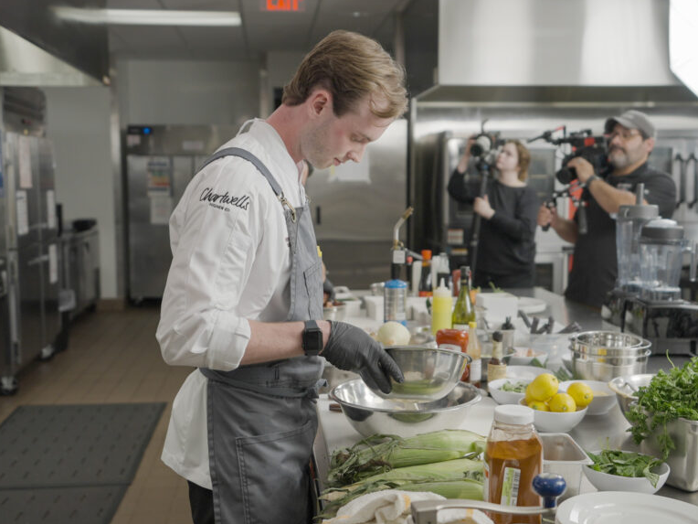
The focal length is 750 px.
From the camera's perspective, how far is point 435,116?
681 centimetres

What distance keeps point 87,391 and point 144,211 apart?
3.71 metres

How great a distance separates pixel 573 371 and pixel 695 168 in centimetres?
450

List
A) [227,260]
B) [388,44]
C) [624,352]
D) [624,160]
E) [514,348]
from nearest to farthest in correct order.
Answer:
1. [227,260]
2. [624,352]
3. [514,348]
4. [624,160]
5. [388,44]

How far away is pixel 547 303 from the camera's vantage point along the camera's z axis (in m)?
3.68

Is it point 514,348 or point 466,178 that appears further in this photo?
point 466,178

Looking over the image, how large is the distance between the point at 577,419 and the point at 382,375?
1.51 feet

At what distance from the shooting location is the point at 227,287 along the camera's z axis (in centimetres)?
139

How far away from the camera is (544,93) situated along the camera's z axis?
6.30 meters

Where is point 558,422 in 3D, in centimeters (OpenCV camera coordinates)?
(46, 35, 165)

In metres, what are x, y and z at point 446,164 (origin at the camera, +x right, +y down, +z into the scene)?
(0.77, -0.78, 5.96)

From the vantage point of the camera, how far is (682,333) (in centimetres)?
239

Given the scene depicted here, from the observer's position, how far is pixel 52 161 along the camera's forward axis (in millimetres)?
6167

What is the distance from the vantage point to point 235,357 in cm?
141

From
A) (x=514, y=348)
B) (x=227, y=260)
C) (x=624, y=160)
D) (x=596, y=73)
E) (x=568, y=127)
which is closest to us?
(x=227, y=260)

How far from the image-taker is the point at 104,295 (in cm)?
862

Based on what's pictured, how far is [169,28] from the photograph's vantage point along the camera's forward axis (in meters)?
7.33

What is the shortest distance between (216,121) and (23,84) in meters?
4.20

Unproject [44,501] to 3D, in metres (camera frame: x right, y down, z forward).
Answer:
(-1.39, 1.10, 3.42)

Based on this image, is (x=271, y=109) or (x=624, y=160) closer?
(x=624, y=160)

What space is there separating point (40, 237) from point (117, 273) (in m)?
3.00

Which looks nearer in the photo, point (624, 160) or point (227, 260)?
point (227, 260)

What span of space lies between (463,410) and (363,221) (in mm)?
5741
